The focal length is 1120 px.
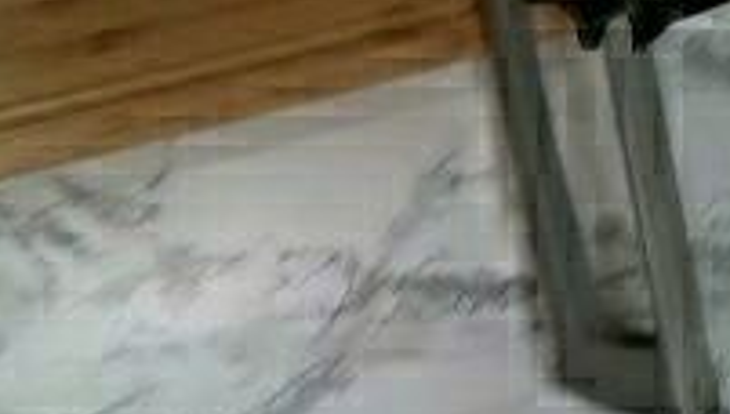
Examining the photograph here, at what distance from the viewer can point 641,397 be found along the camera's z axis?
0.394 meters

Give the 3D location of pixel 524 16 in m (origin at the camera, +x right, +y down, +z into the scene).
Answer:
(0.061, -0.073, 0.425)

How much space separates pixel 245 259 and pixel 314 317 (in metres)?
0.035

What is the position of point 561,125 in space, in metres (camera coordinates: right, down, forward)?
(0.081, -0.034, 0.460)

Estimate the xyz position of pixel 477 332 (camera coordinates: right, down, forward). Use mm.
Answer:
(45, 50, 448)

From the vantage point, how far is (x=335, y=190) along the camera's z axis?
440mm

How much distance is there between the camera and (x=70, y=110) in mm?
405

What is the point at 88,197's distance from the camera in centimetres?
42.0

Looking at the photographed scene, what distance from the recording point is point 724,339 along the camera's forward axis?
1.543 ft

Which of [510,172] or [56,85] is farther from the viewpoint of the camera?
[510,172]

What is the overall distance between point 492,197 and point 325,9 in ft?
0.333

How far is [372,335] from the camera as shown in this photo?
17.28 inches

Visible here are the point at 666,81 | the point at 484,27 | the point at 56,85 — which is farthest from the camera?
the point at 666,81

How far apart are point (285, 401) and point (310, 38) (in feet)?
0.454

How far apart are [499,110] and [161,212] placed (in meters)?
0.141

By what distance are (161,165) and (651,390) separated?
0.650ft

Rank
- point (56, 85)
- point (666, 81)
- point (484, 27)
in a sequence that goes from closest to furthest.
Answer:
point (56, 85) < point (484, 27) < point (666, 81)

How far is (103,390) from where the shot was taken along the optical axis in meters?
0.417

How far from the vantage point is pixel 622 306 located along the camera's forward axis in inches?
17.99

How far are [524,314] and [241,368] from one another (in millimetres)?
116

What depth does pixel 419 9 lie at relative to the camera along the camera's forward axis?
43.1cm

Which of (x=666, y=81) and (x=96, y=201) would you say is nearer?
(x=96, y=201)

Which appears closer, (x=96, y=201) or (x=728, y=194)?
(x=96, y=201)
